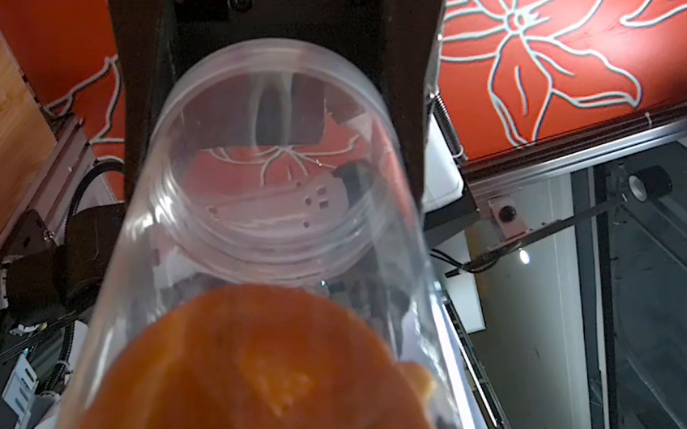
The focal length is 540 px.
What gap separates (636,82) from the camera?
86.8cm

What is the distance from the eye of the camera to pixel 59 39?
0.679 metres

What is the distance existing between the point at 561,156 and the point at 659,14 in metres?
0.220

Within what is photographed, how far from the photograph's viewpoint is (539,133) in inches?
35.16

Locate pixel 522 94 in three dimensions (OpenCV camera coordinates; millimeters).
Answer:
(257, -172, 850)

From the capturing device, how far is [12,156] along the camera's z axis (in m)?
0.550

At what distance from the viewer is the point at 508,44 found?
800mm

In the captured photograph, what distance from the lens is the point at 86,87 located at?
0.724 m

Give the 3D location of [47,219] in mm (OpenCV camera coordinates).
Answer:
(-346, 7, 590)

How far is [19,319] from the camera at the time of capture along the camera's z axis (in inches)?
18.93

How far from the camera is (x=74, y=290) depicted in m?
0.495

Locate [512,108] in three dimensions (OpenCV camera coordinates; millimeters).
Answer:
(244, -155, 859)

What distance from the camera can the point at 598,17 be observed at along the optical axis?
2.628 ft
